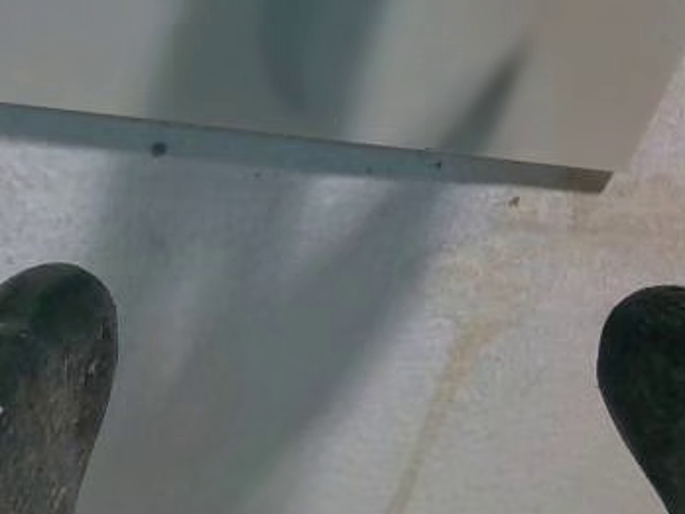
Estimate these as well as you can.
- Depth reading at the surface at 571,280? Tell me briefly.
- It's 26.4 cm away.
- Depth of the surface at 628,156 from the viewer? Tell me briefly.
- Roughly 24.1 cm from the viewpoint.
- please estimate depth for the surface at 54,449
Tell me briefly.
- Around 7.8 cm.
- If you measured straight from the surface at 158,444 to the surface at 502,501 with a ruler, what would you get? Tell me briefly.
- That's roughly 15.1 cm.
